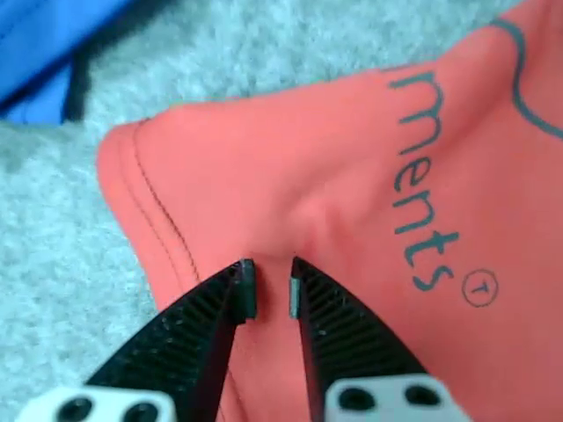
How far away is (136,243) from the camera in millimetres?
132

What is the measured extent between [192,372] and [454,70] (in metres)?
0.109

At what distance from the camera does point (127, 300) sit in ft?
0.462

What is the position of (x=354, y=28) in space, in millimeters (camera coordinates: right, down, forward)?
(26, -55, 124)

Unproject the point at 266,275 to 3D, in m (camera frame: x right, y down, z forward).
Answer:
(-0.001, 0.023, 0.131)

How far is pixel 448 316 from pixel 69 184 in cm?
13.3

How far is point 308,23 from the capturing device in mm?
124

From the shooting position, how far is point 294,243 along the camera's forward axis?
0.129 meters

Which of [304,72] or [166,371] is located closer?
[166,371]

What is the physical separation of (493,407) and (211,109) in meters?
0.132

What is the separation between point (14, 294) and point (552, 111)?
188 millimetres

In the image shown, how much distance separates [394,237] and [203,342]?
0.070 meters

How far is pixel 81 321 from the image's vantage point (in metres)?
0.143

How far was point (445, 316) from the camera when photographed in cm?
13.1

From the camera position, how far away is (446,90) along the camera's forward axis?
0.119 metres

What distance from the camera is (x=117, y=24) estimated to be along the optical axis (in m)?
0.128

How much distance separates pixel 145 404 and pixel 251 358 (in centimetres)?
6.9

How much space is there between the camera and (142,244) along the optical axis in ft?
0.431

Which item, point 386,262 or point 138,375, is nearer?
point 138,375

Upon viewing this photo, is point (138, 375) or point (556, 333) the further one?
point (556, 333)

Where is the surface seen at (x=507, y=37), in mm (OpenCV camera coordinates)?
(70, -50, 118)
